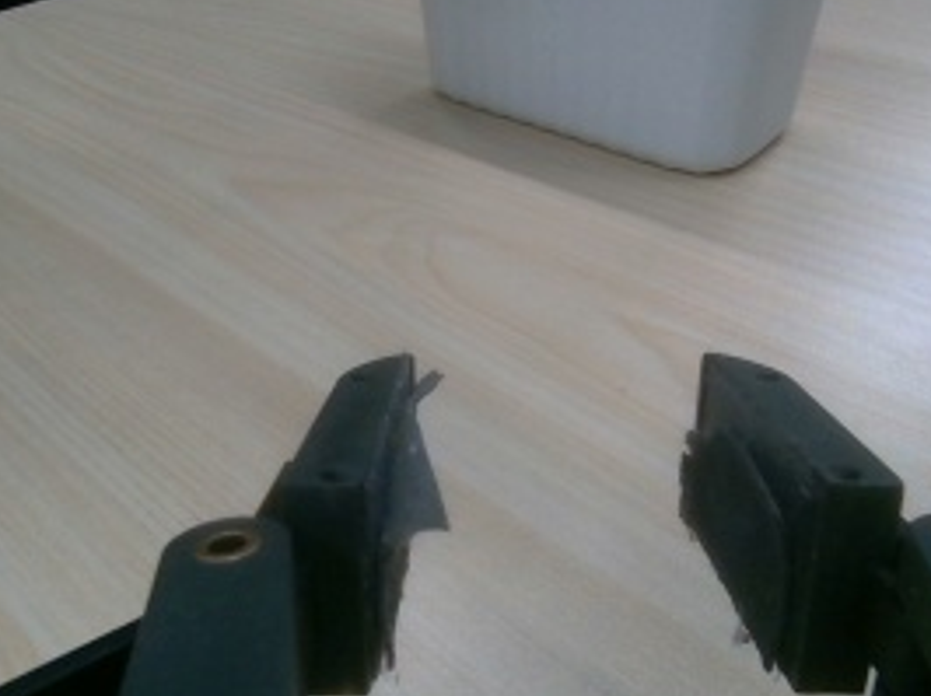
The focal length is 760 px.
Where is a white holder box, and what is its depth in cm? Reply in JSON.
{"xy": [624, 36], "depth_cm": 24.5}
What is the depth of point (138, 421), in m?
0.190
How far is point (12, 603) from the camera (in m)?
0.153
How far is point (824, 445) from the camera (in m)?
0.078
